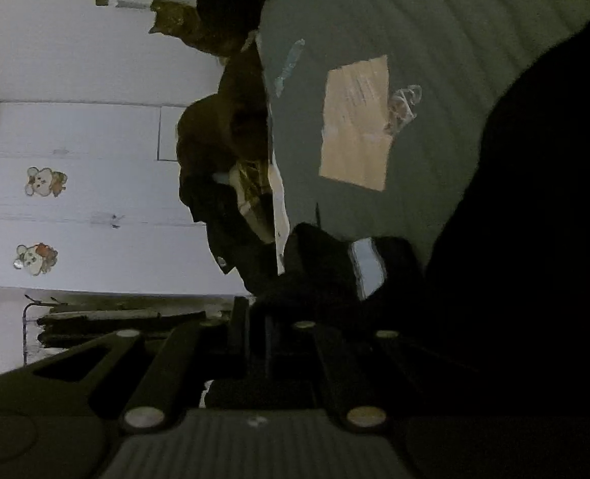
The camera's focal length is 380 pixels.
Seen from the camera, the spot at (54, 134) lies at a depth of 180.4 cm.
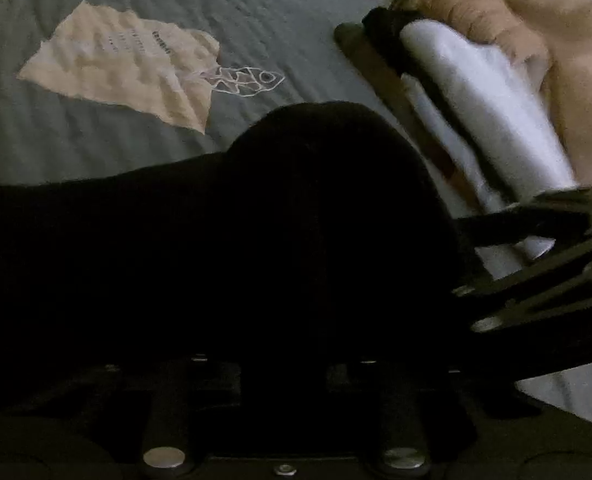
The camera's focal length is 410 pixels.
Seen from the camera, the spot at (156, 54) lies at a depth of 36.9 cm.
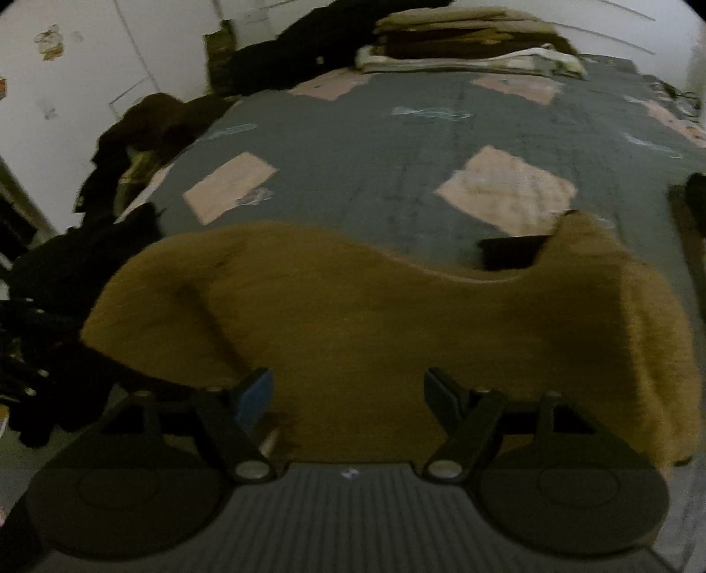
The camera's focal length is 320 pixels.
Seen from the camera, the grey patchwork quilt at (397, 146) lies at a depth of 55.4 cm.
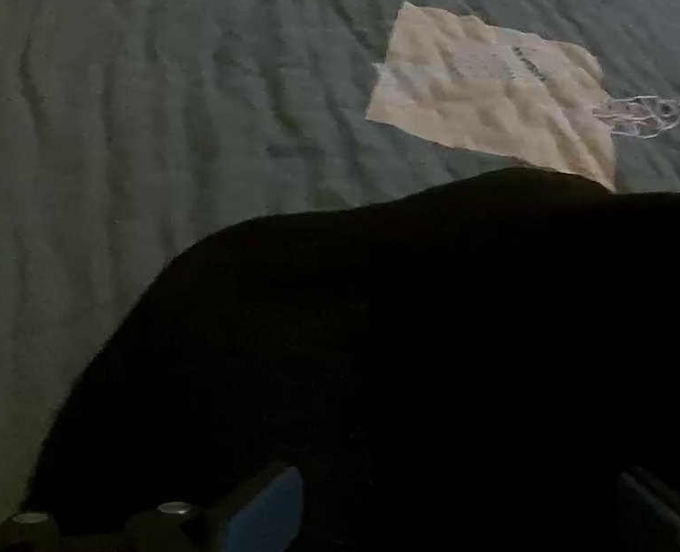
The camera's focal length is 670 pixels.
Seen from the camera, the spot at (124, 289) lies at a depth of 36.7 cm.
